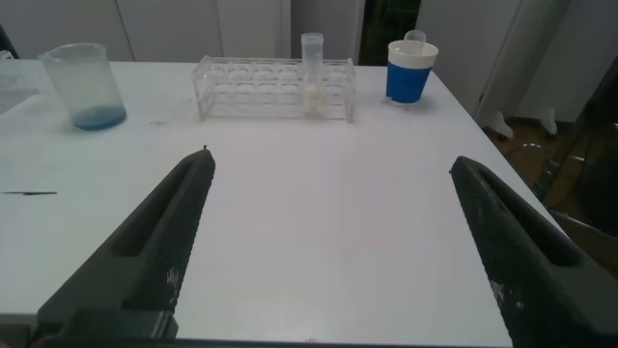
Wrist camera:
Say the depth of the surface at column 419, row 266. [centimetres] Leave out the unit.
29
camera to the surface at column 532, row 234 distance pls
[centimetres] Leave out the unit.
8
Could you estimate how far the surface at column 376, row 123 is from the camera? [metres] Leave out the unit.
0.49
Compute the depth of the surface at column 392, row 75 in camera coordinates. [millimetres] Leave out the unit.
510
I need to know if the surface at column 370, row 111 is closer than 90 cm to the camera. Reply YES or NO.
YES
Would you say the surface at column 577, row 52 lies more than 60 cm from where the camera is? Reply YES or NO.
YES
